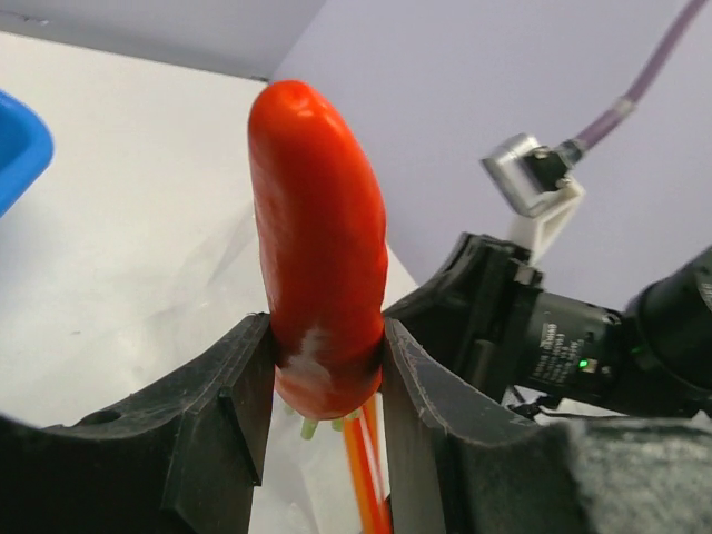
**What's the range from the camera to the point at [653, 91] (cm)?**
71 cm, roughly.

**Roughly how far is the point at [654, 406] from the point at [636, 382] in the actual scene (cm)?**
Roughly 2 cm in a straight line.

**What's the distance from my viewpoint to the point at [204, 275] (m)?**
Looks like 0.55 m.

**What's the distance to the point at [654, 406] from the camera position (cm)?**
The point at [654, 406] sits about 26 cm away.

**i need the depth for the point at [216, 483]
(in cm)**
That's 8 cm.

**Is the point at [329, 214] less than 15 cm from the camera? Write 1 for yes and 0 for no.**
1

